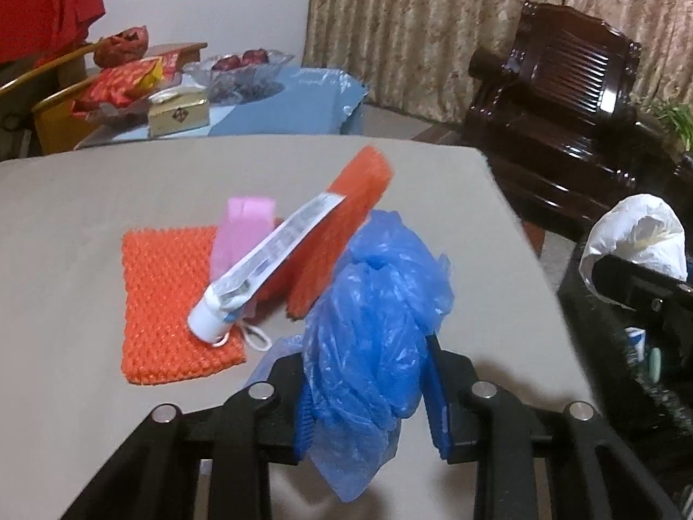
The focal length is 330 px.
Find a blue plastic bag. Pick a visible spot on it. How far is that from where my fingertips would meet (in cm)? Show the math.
Where the fingertips would meet: at (370, 329), depth ≈ 13.1 cm
Blue plastic bag: at (390, 295), depth ≈ 9.4 cm
Forward = object depth − fingertip depth = 9.4 − 13.1 = -3.7 cm
Right of the fingertips ≈ 0.6 cm
Down from the fingertips ≈ -2.0 cm
Total distance = √(forward² + right² + down²) = √((-3.7)² + 0.6² + (-2.0)²) = 4.2 cm
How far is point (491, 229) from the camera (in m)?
0.374
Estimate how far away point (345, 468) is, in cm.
9.5
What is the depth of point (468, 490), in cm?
16.0
